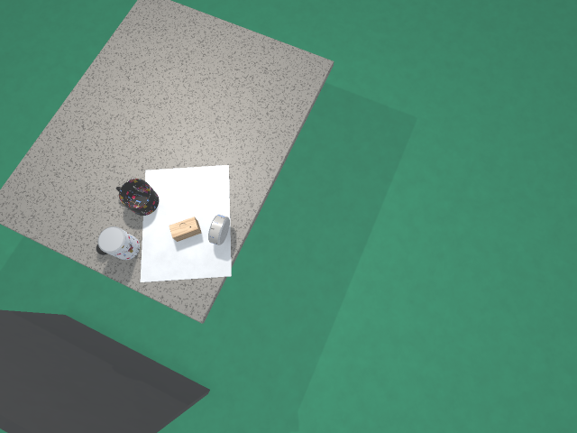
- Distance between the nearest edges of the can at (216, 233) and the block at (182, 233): 40 mm
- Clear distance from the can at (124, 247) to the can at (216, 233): 211 mm
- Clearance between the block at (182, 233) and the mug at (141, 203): 85 mm
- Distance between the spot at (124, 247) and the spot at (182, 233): 156 mm
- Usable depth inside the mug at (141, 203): 69 mm
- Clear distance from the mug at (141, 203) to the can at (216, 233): 198 mm
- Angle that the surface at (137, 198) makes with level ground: 1 degree
